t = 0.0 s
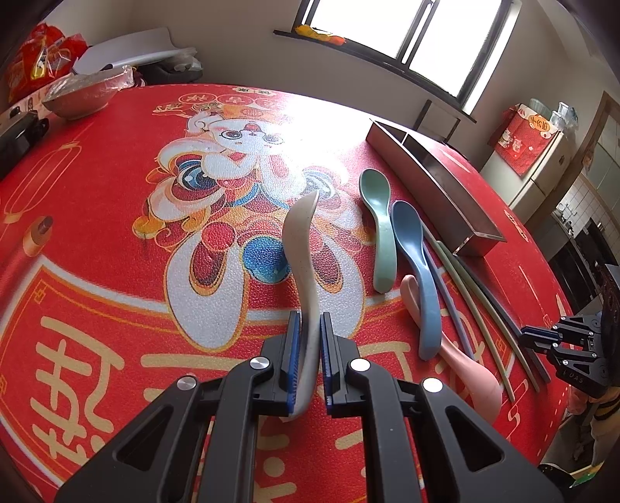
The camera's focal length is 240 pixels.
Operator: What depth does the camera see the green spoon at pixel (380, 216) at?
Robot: 0.194 meters
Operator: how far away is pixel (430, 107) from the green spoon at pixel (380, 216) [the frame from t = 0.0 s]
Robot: 1.597 meters
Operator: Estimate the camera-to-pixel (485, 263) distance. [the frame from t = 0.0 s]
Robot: 0.249 meters
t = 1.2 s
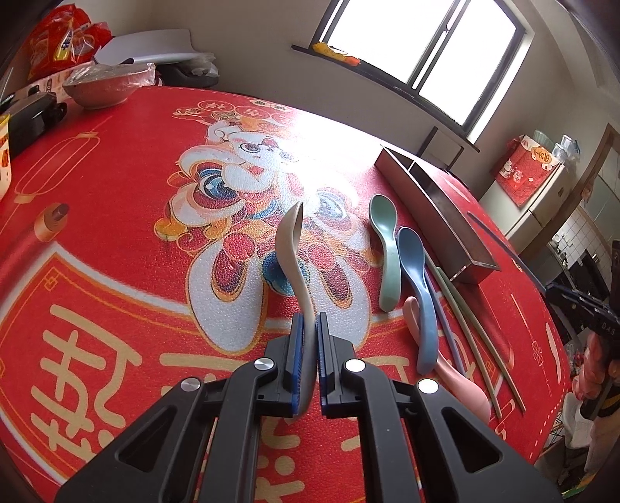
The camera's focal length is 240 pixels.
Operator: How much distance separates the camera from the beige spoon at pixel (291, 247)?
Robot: 0.137 meters
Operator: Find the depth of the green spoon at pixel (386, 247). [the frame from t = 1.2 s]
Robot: 0.202 meters
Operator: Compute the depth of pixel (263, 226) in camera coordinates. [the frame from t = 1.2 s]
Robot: 0.190 meters
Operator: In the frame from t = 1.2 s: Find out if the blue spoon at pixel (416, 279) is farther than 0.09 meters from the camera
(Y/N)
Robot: Y
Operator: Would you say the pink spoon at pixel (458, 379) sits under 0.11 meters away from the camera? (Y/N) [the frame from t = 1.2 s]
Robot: N
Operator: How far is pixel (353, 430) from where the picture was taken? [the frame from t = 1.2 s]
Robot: 0.108 meters
